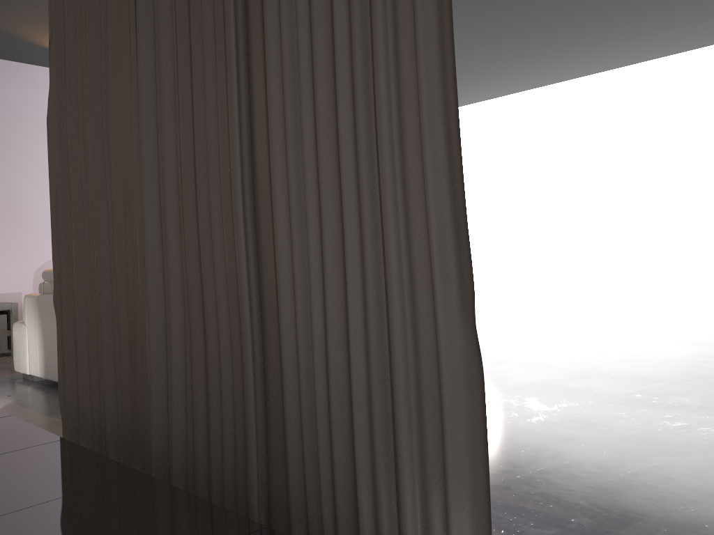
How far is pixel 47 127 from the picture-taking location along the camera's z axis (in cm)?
239

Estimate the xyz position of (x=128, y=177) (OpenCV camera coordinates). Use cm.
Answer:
(-73, -19, 198)

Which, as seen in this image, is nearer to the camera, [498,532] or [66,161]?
[498,532]

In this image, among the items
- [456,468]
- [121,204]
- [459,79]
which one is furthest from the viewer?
[459,79]

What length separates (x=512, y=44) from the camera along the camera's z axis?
21.5 ft

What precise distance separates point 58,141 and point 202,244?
3.43 feet

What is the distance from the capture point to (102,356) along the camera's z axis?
2.08 m

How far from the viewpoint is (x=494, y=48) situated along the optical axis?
6.64m

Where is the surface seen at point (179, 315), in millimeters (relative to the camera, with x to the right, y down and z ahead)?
(-511, 227, 1778)

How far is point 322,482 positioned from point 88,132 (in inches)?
58.5

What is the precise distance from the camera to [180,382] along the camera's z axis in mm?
1767

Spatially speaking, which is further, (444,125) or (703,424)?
(703,424)

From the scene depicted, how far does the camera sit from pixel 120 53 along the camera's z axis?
2004 millimetres

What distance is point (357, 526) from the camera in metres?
1.28

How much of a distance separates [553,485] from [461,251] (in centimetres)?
145

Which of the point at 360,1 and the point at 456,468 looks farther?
the point at 360,1

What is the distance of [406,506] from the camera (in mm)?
1164

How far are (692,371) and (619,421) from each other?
137 cm

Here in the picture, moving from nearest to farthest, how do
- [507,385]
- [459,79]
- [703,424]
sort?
1. [703,424]
2. [507,385]
3. [459,79]

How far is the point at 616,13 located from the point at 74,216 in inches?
211

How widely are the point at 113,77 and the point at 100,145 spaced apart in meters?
0.24

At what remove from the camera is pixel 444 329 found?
1.10 metres

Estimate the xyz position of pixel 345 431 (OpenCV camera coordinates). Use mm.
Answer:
(-24, 408, 1293)
